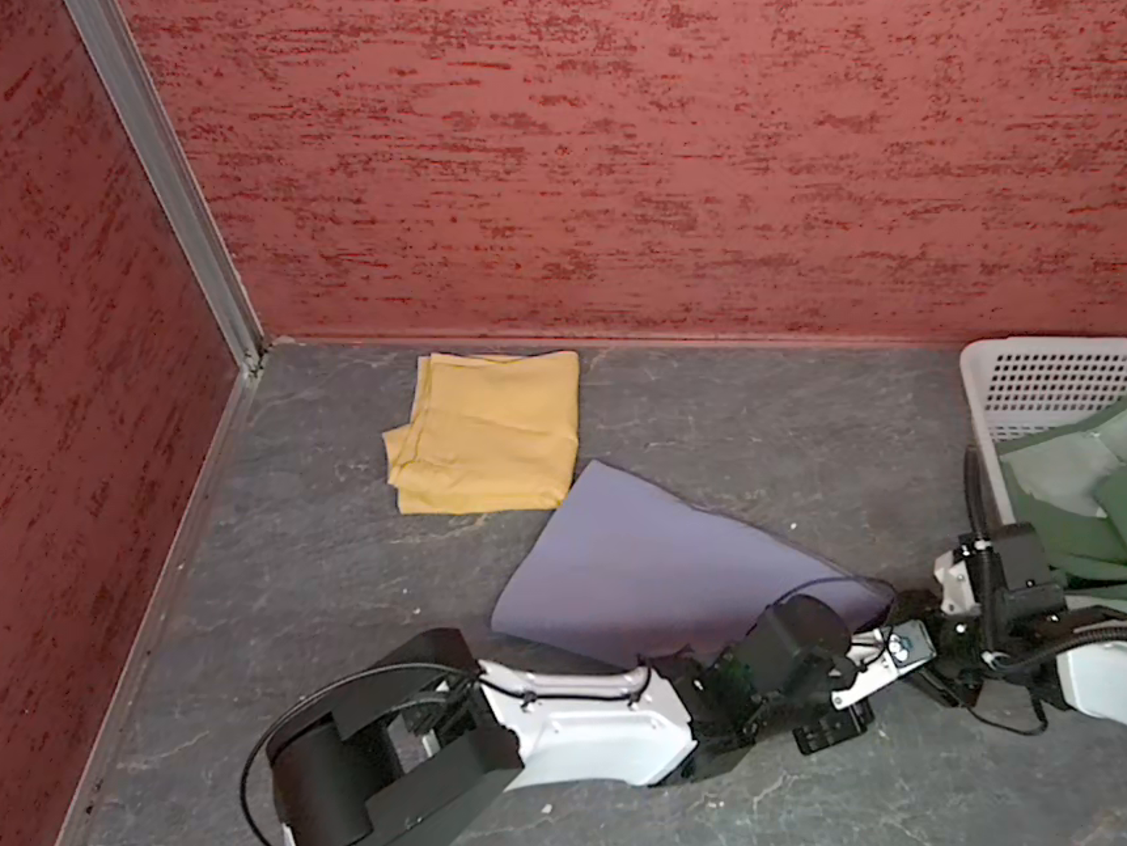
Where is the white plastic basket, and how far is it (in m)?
(1011, 386), 1.144 m
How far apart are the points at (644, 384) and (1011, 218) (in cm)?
48.6
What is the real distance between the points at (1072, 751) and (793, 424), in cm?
47.2
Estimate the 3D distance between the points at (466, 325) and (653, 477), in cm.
35.7
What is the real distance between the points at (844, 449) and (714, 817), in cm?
47.4
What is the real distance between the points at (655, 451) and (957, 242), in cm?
44.6
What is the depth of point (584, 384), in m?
1.200
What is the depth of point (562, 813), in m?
0.860
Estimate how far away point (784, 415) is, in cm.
118.1
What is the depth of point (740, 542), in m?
1.034
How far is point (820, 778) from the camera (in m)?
0.886
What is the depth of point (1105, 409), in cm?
116.2
